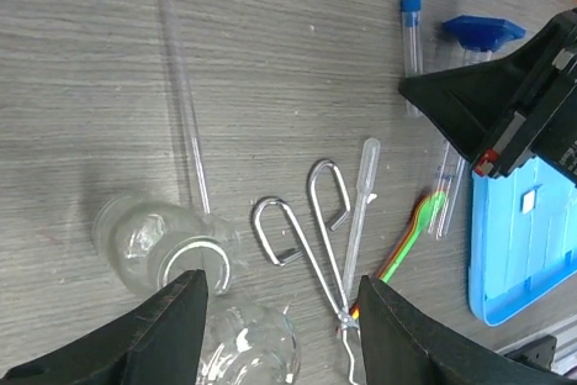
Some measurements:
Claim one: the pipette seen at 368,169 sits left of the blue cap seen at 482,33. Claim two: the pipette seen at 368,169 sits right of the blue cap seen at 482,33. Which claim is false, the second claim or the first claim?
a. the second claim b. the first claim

a

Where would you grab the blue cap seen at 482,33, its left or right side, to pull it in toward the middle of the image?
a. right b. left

b

